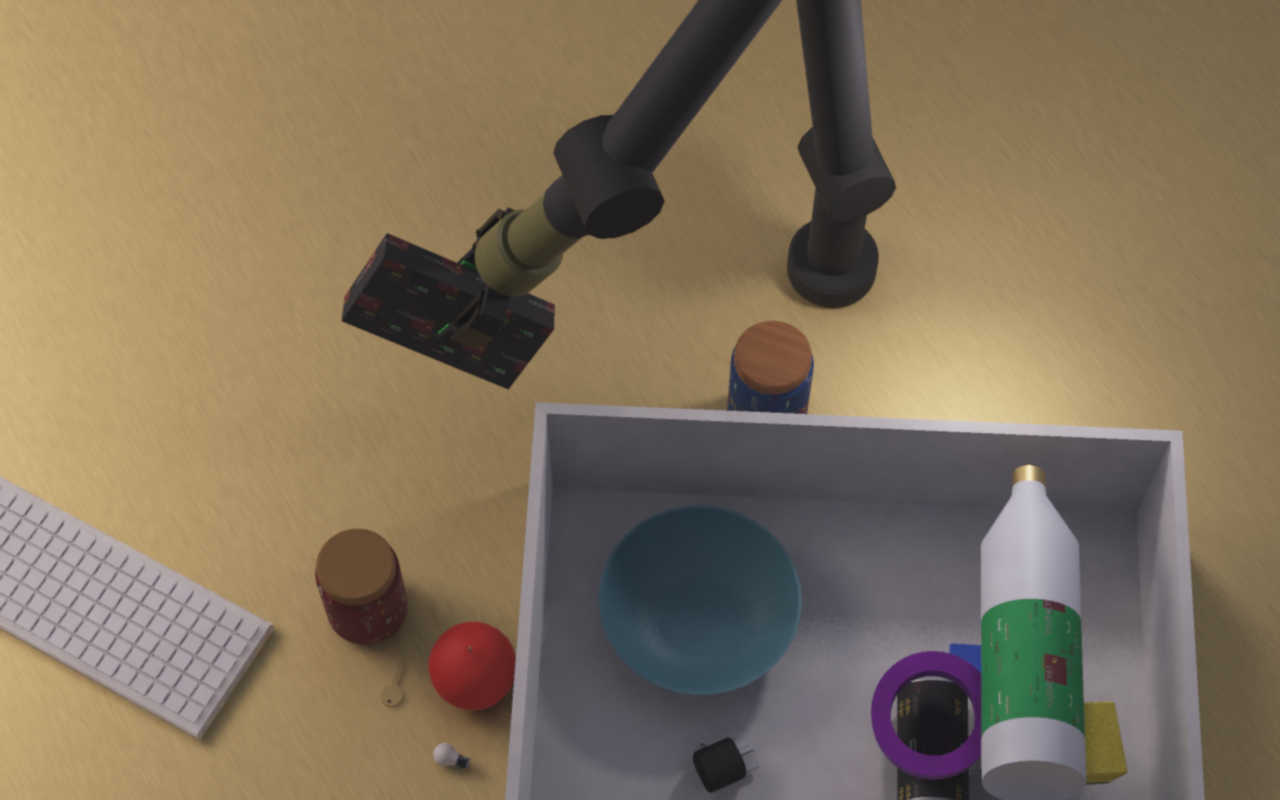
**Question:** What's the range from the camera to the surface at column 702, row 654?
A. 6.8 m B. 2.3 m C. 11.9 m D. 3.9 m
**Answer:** B

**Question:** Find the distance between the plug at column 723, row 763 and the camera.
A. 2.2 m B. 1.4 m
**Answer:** A

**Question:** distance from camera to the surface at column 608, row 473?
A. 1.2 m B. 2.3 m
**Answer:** B

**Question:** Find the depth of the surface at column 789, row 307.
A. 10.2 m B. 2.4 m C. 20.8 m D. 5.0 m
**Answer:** B

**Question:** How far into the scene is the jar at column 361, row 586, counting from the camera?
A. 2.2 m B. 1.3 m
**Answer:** A

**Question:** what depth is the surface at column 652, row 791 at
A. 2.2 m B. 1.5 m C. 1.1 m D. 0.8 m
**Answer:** A

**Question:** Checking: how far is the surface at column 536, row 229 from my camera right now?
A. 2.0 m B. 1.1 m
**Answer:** A

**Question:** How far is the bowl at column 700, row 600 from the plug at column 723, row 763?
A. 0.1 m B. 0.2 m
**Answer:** B

